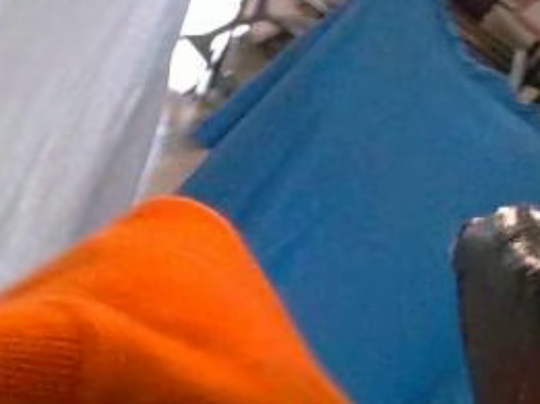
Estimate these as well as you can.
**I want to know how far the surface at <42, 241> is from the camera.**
66.8 centimeters

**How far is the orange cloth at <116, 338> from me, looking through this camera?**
6.7 centimeters

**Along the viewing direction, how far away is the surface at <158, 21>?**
59.9 centimeters

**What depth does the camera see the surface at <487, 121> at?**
67.3 centimeters

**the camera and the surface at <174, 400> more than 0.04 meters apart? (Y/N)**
Y

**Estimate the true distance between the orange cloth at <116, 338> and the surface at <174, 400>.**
0.8 centimeters

